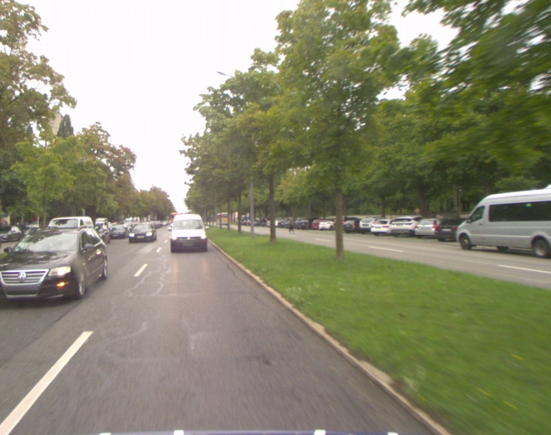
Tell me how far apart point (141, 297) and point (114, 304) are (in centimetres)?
73

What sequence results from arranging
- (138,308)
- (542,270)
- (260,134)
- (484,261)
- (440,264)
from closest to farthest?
(138,308) → (260,134) → (542,270) → (440,264) → (484,261)

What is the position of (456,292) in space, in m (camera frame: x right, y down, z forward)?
(3.24, 1.43, 8.92)

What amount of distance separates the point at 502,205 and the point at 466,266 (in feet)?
21.3

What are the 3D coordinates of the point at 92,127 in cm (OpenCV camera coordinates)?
(-1693, -828, 3557)

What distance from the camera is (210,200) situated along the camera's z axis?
57455 mm

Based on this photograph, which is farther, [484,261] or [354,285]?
[484,261]

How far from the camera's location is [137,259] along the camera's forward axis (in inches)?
662

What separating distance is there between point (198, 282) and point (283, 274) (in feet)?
7.31

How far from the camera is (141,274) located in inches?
480

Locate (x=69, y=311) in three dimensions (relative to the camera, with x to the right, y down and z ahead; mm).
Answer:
(-3918, 1780, 7234)

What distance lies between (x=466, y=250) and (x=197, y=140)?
1947cm

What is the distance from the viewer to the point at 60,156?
2215 cm

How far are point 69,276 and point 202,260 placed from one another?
901 centimetres

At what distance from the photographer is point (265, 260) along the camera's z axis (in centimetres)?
1424

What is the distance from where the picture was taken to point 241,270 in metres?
12.6

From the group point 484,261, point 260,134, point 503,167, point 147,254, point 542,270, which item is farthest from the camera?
point 147,254

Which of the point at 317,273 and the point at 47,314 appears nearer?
the point at 47,314

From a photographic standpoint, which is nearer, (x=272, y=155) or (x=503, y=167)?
(x=503, y=167)

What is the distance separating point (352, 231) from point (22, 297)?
132ft

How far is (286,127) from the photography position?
1225 centimetres

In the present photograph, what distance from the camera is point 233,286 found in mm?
10147

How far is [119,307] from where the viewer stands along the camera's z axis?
25.0 feet
